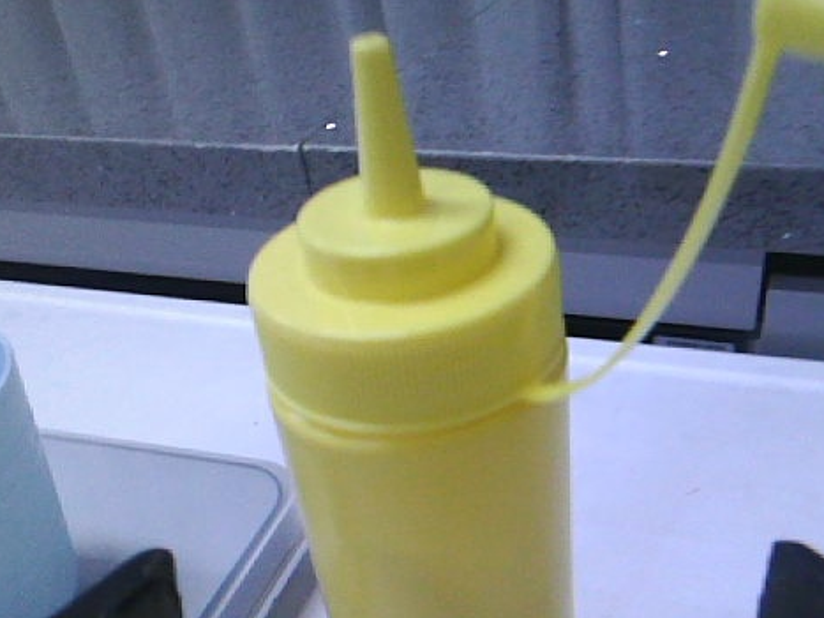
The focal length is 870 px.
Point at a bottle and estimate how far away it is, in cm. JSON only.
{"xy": [406, 301], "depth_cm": 15.0}
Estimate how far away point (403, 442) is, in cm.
15.5
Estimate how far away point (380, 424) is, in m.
0.153
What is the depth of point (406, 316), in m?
0.148
